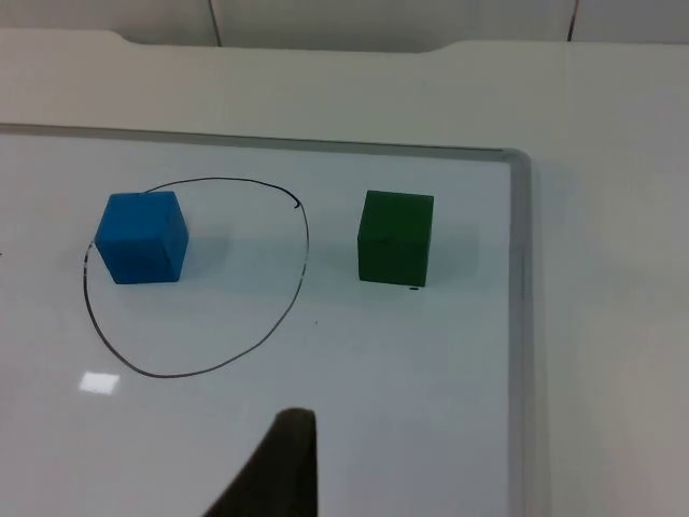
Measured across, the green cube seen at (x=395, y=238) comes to 5.0 centimetres.
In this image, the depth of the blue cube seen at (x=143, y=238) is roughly 46.7 centimetres.
